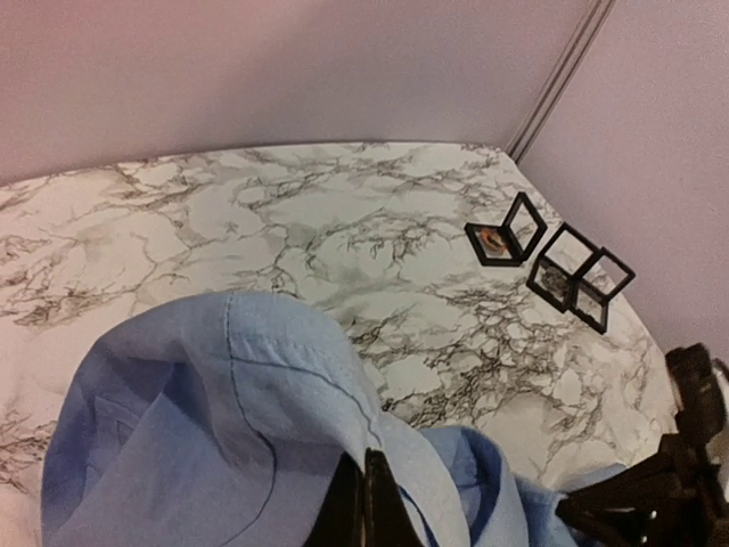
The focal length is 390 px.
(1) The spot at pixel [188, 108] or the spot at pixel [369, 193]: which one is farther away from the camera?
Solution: The spot at pixel [369, 193].
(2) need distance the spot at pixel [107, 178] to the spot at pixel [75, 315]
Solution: 0.19 m.
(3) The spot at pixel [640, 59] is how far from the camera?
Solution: 0.49 m.
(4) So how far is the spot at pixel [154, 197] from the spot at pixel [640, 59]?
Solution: 0.79 m.
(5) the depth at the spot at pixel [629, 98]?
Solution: 0.54 m.
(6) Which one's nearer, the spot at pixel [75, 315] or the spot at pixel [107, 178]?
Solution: The spot at pixel [75, 315].
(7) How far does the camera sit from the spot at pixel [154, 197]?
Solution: 0.40 m.
